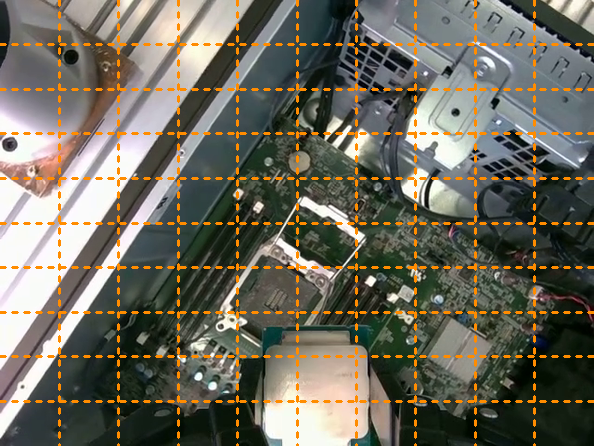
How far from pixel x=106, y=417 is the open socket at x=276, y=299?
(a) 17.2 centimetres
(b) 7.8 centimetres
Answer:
a
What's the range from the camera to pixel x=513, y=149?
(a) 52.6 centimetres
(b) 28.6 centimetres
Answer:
b
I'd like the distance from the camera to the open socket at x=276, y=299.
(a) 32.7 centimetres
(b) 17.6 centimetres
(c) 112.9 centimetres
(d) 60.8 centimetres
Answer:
a
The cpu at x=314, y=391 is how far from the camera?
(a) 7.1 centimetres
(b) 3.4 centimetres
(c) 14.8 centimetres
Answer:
c
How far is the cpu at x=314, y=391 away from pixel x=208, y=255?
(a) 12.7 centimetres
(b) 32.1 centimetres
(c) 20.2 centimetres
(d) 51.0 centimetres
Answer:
c
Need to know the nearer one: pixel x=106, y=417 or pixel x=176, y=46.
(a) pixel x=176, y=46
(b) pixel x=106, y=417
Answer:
b
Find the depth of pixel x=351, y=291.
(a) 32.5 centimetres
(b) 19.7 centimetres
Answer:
a
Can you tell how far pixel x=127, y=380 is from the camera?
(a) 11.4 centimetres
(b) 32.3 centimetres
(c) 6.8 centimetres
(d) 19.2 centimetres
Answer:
b
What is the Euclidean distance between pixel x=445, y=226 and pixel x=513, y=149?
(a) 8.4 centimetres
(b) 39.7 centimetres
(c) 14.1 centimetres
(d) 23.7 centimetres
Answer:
a
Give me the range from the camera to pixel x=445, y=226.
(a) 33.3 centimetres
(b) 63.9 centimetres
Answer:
a
